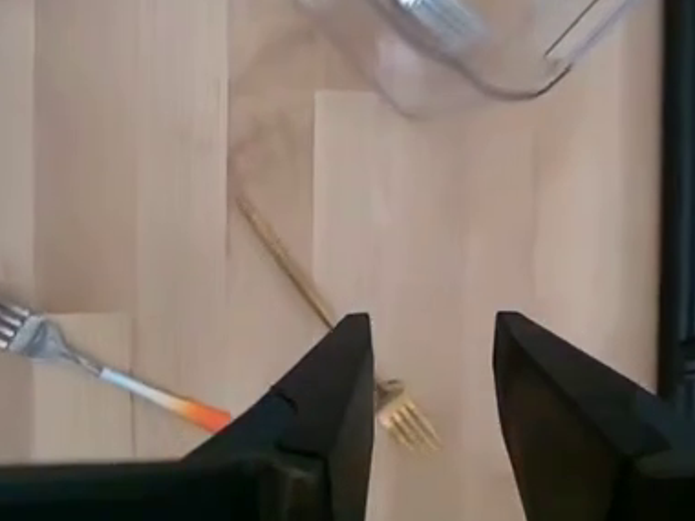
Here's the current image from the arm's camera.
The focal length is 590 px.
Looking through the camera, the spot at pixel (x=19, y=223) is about 0.30 m away.
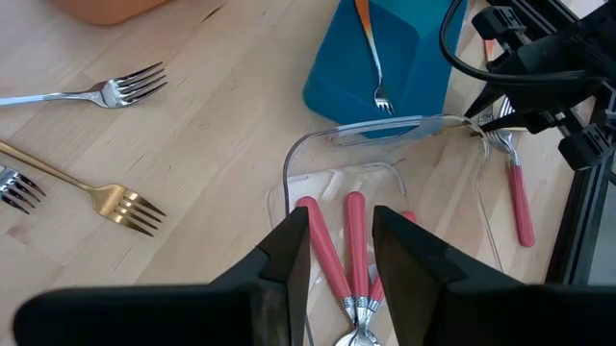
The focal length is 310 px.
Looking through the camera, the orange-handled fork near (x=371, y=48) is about 0.35 m away.
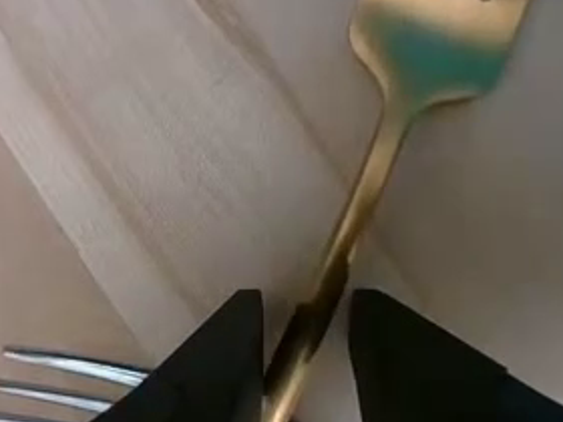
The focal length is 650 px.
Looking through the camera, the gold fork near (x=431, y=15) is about 0.10 m away.
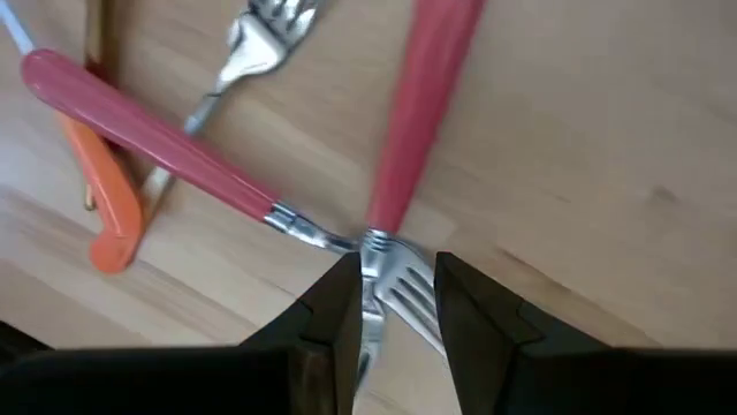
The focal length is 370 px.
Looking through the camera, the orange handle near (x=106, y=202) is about 0.15 m away.
